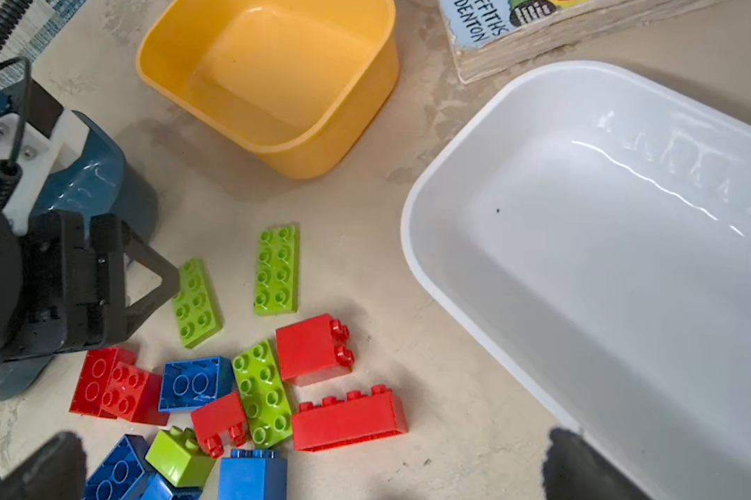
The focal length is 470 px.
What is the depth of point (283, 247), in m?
0.379
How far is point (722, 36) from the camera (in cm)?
32.6
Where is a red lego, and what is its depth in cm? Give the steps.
Pixel: (330, 425)
Endpoints: (293, 429), (402, 406)
Span in the image = √((402 - 293)² + (429 - 406)²) = 111 px
Actual span ≈ 6.9 cm
Depth = focal length · actual span / span in the image = 470 · 6.9 / 111 = 29.2 cm
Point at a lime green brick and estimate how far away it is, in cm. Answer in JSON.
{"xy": [264, 399], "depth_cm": 33.2}
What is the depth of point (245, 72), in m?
0.495
